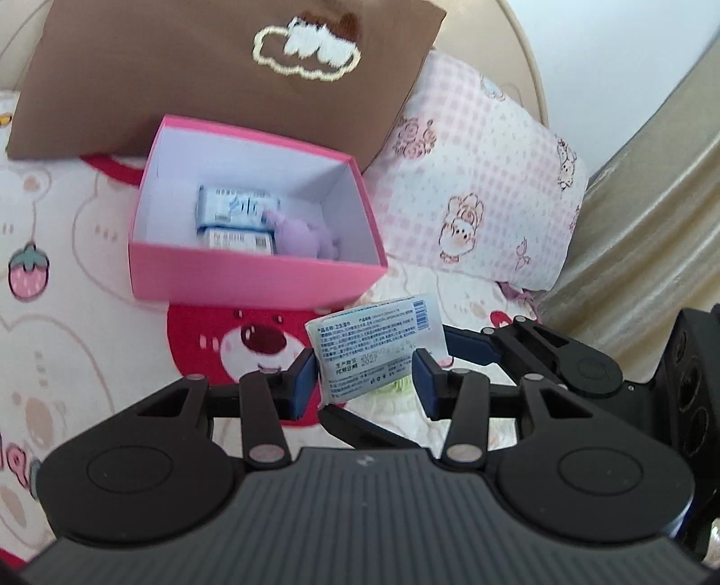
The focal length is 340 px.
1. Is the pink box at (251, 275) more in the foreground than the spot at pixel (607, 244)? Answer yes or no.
Yes
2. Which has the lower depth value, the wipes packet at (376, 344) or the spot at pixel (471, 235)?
The closer one is the wipes packet at (376, 344).
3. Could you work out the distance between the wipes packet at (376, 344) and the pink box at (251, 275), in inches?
It comes to 8.3 in.
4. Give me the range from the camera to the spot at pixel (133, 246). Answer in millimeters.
Looks like 239 mm.
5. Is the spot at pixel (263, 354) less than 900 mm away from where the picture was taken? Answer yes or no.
Yes
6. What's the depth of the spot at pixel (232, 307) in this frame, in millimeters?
About 373 mm.
